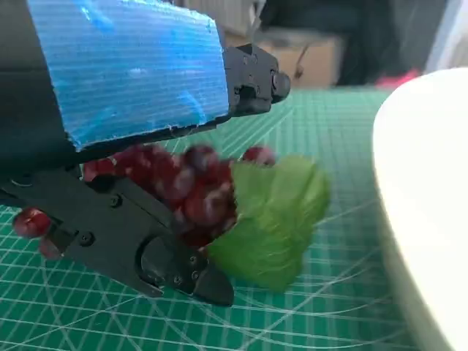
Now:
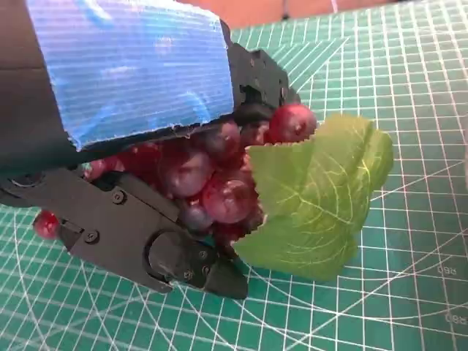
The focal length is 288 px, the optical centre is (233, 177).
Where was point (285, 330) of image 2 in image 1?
[245, 328]
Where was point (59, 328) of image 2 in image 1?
[14, 345]
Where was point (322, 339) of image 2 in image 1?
[276, 333]
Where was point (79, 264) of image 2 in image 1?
[42, 281]
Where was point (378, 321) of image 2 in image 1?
[319, 316]
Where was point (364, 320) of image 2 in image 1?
[309, 316]
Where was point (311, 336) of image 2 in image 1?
[267, 331]
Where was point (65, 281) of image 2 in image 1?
[24, 299]
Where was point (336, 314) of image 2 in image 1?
[287, 312]
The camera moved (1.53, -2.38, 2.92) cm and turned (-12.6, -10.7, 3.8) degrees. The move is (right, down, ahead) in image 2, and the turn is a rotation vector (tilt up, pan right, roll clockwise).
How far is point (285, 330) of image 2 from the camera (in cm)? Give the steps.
In image 1: (245, 328)
Lens distortion: small
With the camera's turn undone = (245, 328) rotated by (12.6, 10.7, -3.8) degrees = (304, 255)
Shift in y = 255 - 330 = -75 px
Pixels from centre = 255 - 177 = 78 px
Depth = (focal length * move down - pixels from centre * move ahead) / shift = (288 * (-2.38) - 78 * 2.92) / (-75) = (-685.44 - 227.76) / (-75) = -913.2 / (-75) = 12.2 cm
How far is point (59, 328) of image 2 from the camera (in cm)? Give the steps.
In image 1: (14, 345)
Lens distortion: small
With the camera's turn undone = (14, 345) rotated by (12.6, 10.7, -3.8) degrees = (111, 266)
Shift in y = 266 - 328 = -62 px
Pixels from centre = 266 - 177 = 89 px
Depth = (focal length * move down - pixels from centre * move ahead) / shift = (288 * (-2.38) - 89 * 2.92) / (-62) = (-685.44 - 259.88) / (-62) = -945.32 / (-62) = 15.2 cm
